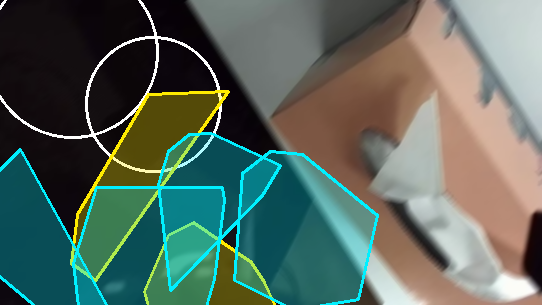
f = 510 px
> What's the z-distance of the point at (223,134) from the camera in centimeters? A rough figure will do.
64 cm
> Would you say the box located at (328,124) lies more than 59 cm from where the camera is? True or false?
False
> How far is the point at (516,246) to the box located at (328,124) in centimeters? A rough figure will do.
15 cm
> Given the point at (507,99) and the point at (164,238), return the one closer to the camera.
The point at (507,99)
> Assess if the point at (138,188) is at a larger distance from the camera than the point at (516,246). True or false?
True
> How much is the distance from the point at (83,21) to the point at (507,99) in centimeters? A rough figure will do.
43 cm
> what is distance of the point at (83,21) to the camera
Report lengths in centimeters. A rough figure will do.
55 cm
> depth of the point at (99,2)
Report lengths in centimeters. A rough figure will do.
57 cm
